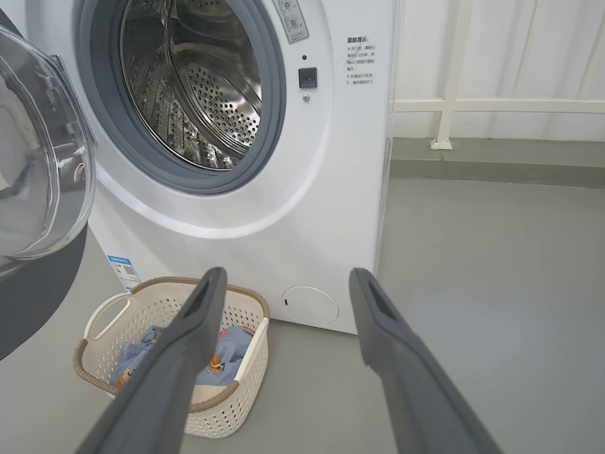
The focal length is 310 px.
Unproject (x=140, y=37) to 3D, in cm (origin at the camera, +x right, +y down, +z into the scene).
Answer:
(-31.5, -37.1, 57.2)

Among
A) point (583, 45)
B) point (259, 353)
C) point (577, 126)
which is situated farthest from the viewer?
point (577, 126)

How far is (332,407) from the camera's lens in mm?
490

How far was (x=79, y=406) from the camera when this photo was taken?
50.1 centimetres

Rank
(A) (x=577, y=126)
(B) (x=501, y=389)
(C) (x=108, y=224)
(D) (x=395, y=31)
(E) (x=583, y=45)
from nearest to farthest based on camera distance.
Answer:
(D) (x=395, y=31) → (B) (x=501, y=389) → (C) (x=108, y=224) → (E) (x=583, y=45) → (A) (x=577, y=126)

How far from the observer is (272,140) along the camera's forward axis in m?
0.416

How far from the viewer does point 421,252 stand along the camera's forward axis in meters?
0.797

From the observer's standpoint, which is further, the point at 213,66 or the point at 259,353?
the point at 213,66

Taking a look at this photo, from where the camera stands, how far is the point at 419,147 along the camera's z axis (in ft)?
3.880

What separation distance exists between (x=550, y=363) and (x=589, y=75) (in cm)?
90.6

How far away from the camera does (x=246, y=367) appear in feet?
1.295

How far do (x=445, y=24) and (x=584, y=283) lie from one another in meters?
0.817

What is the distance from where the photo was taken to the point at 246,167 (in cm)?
44.4

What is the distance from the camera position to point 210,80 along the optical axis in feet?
2.377

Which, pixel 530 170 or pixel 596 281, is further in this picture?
pixel 530 170

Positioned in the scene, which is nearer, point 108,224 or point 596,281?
point 108,224

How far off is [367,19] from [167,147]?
40.2 centimetres

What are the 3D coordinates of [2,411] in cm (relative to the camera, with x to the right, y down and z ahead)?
(-54.0, 33.5, 49.4)

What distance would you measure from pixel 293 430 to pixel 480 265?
21.66 inches

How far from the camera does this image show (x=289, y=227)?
1.547ft

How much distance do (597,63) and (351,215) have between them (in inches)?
41.05

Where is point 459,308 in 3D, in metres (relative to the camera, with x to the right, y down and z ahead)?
(0.311, 0.162, 0.642)

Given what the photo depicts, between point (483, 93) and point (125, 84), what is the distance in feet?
3.579
